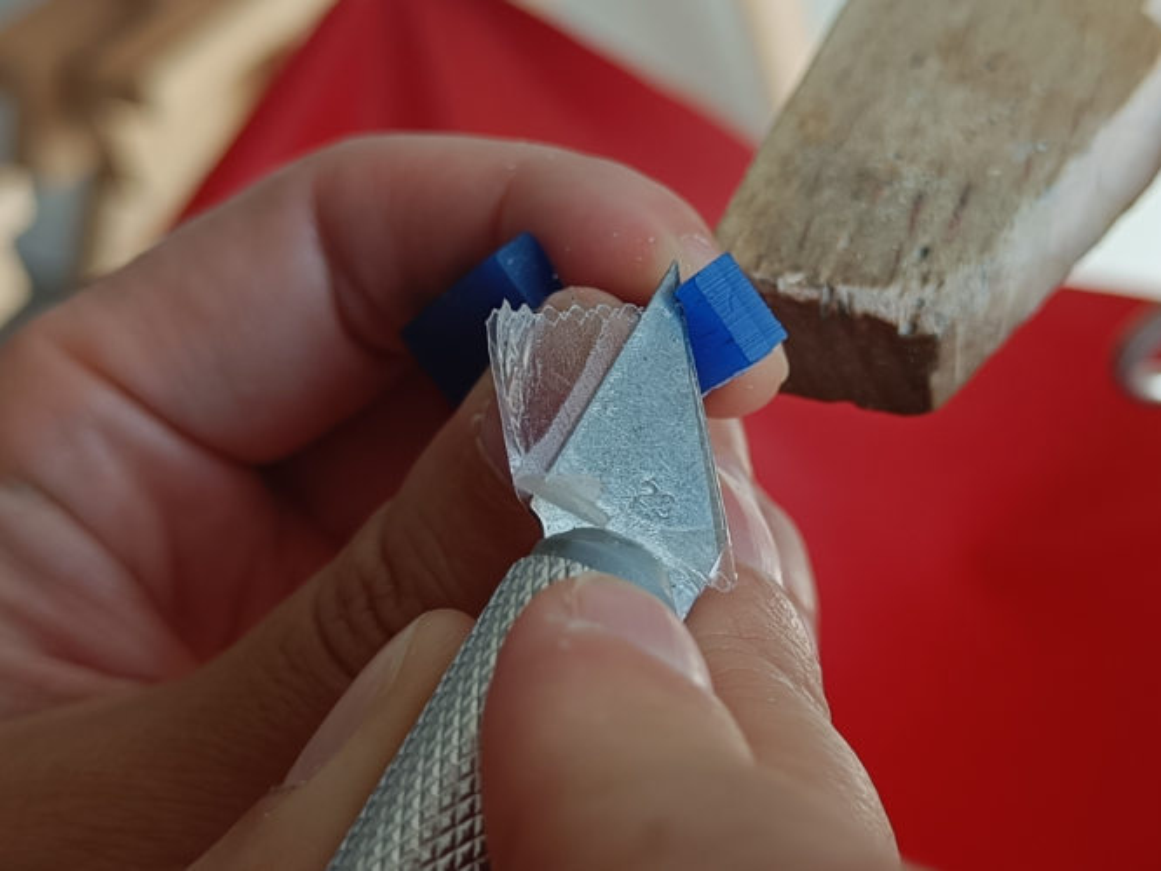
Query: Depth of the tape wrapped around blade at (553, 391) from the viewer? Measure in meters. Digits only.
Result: 0.10
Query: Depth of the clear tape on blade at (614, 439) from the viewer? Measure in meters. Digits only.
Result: 0.09
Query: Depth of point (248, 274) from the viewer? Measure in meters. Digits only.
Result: 0.13
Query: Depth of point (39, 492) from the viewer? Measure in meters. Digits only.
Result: 0.13
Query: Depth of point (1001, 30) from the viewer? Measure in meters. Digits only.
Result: 0.11
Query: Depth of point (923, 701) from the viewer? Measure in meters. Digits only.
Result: 0.14
